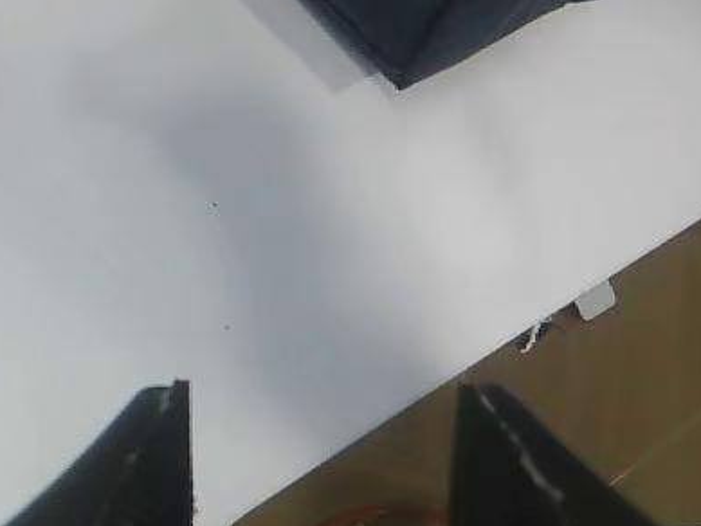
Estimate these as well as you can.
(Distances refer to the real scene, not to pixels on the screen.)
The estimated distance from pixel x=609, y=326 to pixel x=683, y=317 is 4.6 inches.
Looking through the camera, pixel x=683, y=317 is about 49.4 inches away.
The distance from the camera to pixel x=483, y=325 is 13.6 inches.
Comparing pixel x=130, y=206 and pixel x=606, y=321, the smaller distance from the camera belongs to pixel x=130, y=206.
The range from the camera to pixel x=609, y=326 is 48.0 inches.
